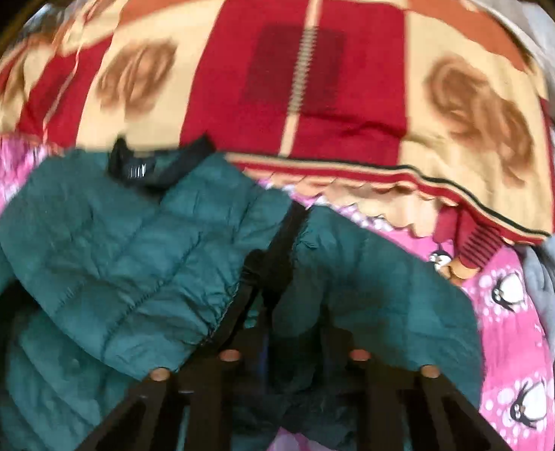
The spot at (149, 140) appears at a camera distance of 0.284 m.
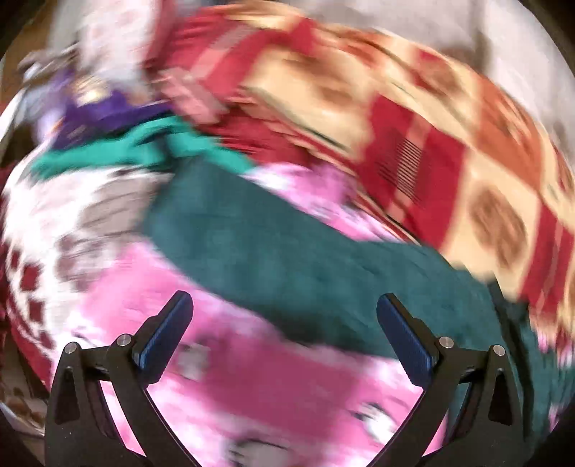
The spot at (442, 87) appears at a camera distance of 0.329 m.
